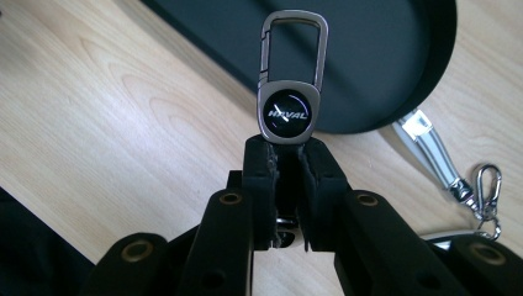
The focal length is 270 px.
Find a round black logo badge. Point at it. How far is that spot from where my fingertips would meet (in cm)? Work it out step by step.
Where the fingertips would meet: pixel (282, 163), depth ≈ 11.2 cm
Round black logo badge: pixel (288, 107), depth ≈ 9.0 cm
Forward = object depth - fingertip depth = 9.0 - 11.2 = -2.2 cm
Right of the fingertips ≈ 0.0 cm
Down from the fingertips ≈ -2.0 cm
Total distance = √(forward² + right² + down²) = √((-2.2)² + 0.0² + (-2.0)²) = 3.0 cm
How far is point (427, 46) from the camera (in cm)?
21.2
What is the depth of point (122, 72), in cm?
22.0
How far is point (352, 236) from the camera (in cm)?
6.4
